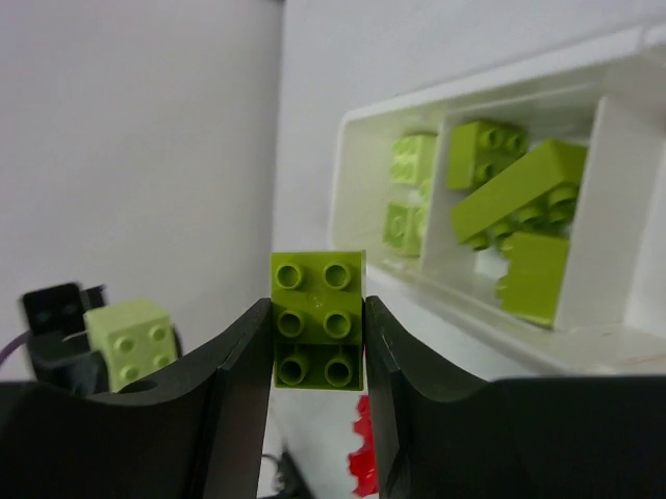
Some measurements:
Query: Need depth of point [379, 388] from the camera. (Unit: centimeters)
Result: 9.8cm
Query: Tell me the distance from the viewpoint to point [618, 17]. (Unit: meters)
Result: 0.168m
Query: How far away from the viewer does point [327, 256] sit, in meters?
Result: 0.137m
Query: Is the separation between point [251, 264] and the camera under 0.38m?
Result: No
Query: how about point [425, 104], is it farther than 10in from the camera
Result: No
